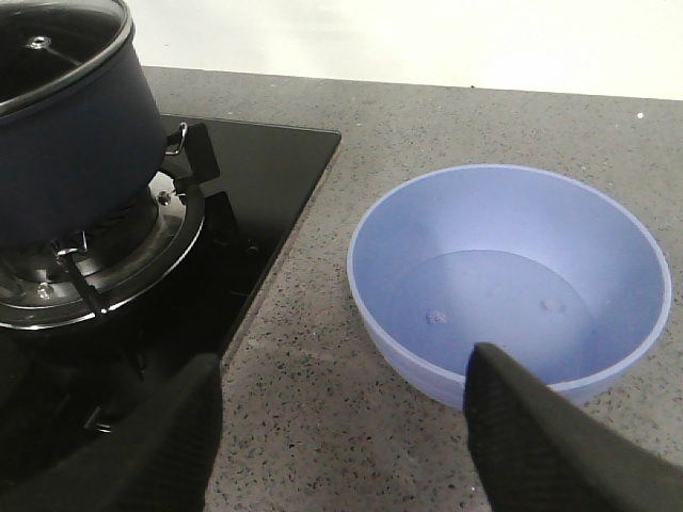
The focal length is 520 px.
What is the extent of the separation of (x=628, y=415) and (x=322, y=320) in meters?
0.172

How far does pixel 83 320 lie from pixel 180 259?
0.070 m

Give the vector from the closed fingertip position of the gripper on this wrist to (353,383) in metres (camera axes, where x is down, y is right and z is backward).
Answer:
(0.045, 0.004, -0.174)

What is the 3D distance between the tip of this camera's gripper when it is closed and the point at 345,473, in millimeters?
162

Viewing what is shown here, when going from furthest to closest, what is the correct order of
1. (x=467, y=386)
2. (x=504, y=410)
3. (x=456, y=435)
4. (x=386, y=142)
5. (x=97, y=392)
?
1. (x=386, y=142)
2. (x=97, y=392)
3. (x=456, y=435)
4. (x=467, y=386)
5. (x=504, y=410)

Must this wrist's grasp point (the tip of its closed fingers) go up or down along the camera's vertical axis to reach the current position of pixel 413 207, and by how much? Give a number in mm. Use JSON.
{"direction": "up", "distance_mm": 54}

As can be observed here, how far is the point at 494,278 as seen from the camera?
0.321 m

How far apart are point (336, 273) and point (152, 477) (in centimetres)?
27.8

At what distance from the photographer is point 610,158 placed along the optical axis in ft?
1.359

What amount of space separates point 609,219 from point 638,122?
22.1 centimetres

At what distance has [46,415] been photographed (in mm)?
289

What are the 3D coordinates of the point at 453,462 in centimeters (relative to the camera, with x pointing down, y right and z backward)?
(10.6, 5.2, -25.7)

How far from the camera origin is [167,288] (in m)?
0.350

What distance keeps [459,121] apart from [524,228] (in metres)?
0.186

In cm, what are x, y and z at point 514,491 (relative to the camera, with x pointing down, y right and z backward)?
(4.2, 2.9, -8.9)

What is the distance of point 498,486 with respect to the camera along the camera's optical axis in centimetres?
9.7

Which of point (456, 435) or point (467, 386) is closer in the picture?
point (467, 386)

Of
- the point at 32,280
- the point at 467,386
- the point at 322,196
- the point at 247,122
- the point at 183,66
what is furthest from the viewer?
the point at 183,66

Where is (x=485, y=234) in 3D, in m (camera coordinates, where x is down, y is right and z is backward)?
(-0.007, 0.087, -0.328)

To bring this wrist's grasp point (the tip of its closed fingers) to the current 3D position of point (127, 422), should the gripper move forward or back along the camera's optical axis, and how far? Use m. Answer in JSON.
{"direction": "back", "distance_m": 0.033}

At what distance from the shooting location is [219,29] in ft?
1.788

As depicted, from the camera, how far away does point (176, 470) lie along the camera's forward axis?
0.085m

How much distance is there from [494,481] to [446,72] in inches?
18.74

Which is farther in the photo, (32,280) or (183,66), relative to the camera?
(183,66)

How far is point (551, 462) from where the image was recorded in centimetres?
7.5

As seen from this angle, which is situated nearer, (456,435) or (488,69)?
(456,435)

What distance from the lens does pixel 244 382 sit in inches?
11.77
